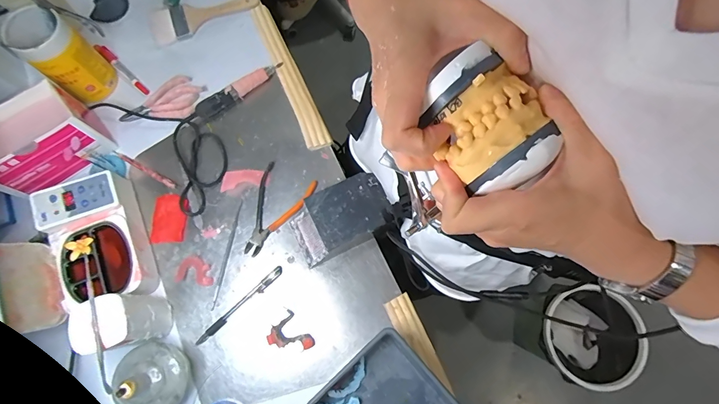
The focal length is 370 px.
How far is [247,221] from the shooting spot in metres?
0.586

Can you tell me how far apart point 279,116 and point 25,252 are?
412mm

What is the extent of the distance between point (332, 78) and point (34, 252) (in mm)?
1274

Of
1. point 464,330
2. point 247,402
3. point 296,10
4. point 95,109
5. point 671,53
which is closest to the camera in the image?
point 671,53

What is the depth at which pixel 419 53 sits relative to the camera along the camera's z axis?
22.2 centimetres

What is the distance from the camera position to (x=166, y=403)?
0.470 metres

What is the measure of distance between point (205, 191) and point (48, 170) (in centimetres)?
22.4

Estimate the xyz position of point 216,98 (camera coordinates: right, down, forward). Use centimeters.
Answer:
(-24.0, -17.5, 61.6)

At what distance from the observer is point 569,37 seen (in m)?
0.169

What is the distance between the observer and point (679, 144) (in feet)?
0.512

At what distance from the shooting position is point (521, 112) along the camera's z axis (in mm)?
212

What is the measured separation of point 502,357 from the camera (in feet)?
4.254

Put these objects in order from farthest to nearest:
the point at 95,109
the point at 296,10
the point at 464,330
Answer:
the point at 296,10, the point at 464,330, the point at 95,109

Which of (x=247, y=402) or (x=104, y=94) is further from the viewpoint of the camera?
(x=104, y=94)

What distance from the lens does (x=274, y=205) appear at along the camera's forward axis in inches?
23.41

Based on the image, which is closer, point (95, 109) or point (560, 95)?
point (560, 95)

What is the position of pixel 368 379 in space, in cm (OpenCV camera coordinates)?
(1.2, 25.1, 51.7)

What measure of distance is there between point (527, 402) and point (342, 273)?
1.089 metres

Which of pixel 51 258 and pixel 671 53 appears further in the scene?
pixel 51 258

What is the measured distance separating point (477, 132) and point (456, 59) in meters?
0.045

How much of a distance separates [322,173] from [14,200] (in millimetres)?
467

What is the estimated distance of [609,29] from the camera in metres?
0.154

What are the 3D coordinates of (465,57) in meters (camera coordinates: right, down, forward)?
(0.062, -0.085, 0.216)
